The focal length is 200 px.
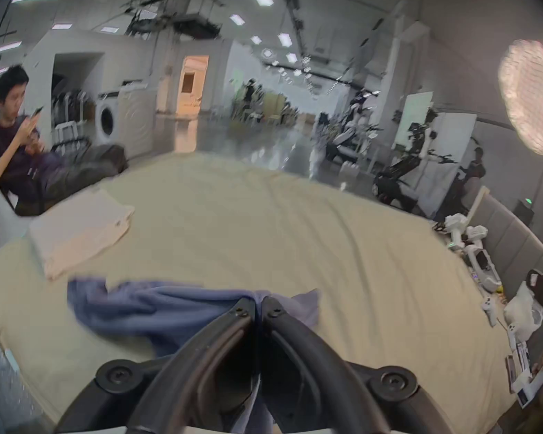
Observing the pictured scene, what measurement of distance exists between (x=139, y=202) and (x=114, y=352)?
443 millimetres

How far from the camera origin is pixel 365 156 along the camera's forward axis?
384.9 cm

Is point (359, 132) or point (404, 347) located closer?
point (404, 347)

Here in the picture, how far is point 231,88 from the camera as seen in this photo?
569.0 centimetres

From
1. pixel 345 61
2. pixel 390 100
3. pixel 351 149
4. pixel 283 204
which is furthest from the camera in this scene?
pixel 345 61

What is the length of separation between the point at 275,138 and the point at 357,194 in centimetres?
279.1

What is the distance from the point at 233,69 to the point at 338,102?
12.384ft

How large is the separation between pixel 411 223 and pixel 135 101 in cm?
268.5

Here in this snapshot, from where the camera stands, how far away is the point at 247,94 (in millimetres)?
5809

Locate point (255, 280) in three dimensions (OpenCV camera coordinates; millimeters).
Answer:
(-31, 131, 385)

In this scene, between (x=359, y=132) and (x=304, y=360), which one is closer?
(x=304, y=360)

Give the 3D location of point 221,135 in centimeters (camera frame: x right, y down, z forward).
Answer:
(-107.7, -180.4, 395.8)

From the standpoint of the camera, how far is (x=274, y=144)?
410.8cm

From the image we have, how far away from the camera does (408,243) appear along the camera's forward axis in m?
0.67

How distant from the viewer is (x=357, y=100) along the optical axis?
322.4 cm

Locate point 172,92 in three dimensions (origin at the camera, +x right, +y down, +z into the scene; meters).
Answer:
(-3.491, -4.490, 5.470)

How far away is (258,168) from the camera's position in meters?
0.97

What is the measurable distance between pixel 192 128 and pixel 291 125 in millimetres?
3429

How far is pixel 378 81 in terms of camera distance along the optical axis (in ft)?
16.77

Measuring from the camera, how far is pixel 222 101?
5659 mm

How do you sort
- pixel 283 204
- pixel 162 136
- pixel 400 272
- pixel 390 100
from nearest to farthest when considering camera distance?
pixel 400 272, pixel 283 204, pixel 162 136, pixel 390 100

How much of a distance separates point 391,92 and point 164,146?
5858 millimetres

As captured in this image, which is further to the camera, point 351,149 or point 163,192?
point 351,149
